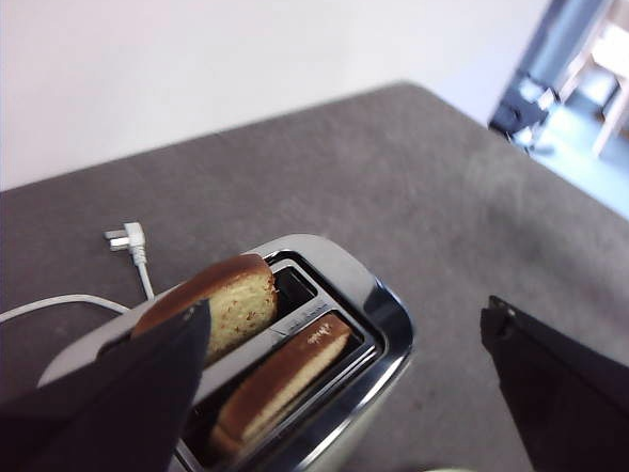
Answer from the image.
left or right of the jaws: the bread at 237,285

Looks like left.

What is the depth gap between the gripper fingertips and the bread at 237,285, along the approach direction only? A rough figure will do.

Around 18 centimeters forward.

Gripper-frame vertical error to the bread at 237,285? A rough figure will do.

Move 9 centimeters down.

